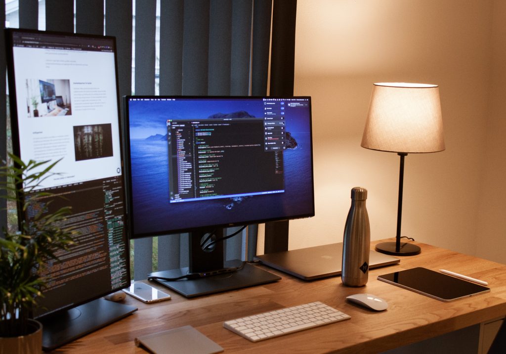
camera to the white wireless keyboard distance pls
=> 1.94 m.
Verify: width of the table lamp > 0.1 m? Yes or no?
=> Yes.
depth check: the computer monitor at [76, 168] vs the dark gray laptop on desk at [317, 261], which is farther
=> The dark gray laptop on desk is farther.
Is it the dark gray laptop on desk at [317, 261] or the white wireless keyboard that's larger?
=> The dark gray laptop on desk, I'd say.
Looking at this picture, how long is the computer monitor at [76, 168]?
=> close to 0.65 m
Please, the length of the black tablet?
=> Roughly 0.29 m at its longest.
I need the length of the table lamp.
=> Best guess, 0.49 m.
